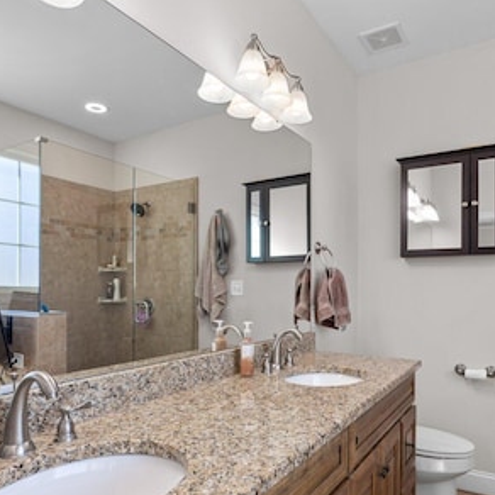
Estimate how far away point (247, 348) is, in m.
1.643
